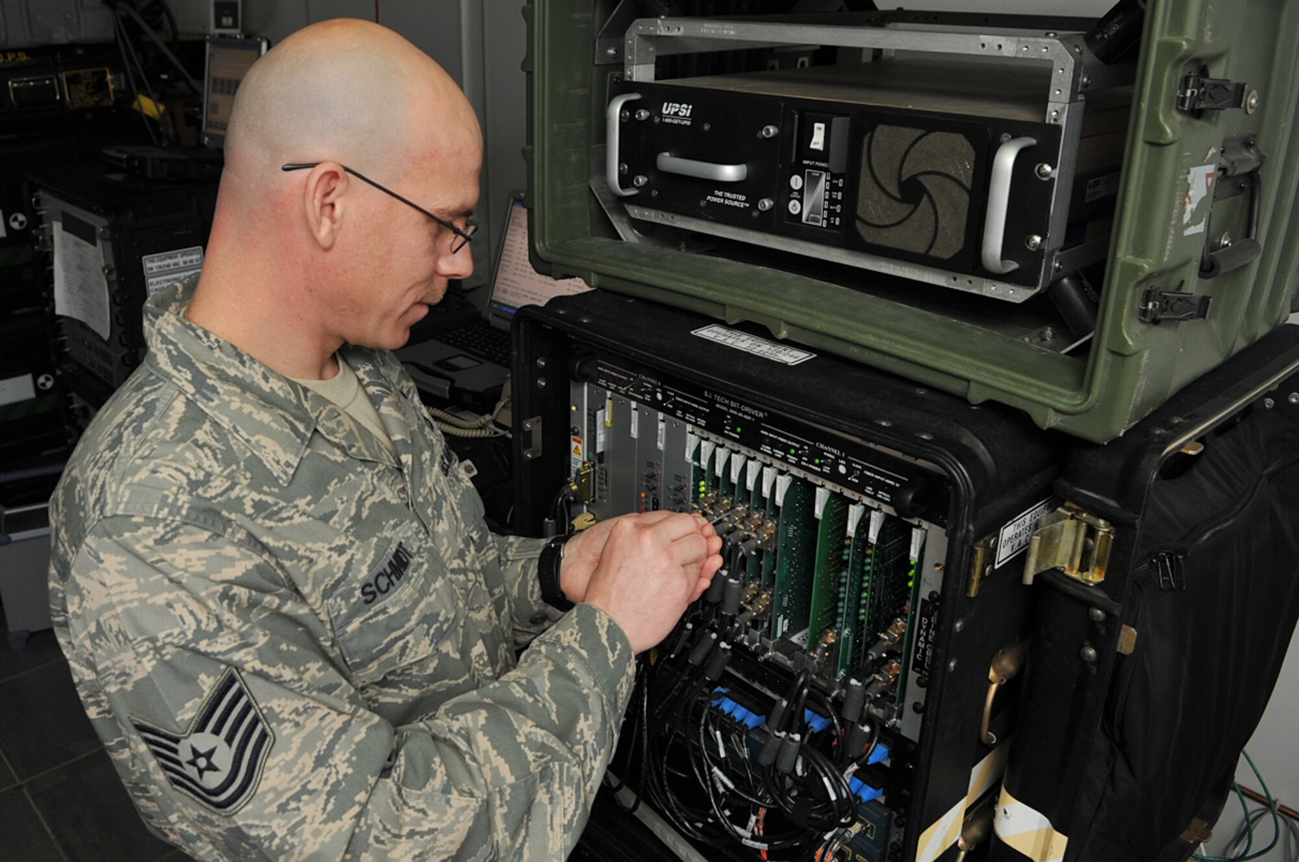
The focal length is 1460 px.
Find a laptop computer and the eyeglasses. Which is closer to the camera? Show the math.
Laptop computer: pixel (487, 336), depth: about 239.2 cm
Eyeglasses: pixel (388, 191), depth: about 132.8 cm
Depths: 132.8 < 239.2
Closer to the camera: eyeglasses
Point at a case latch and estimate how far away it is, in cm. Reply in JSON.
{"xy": [1070, 545], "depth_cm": 132.4}
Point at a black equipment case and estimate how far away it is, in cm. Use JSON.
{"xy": [128, 256], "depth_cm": 233.5}
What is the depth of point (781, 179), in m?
1.45
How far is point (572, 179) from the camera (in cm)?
158.1
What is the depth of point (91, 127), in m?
2.79
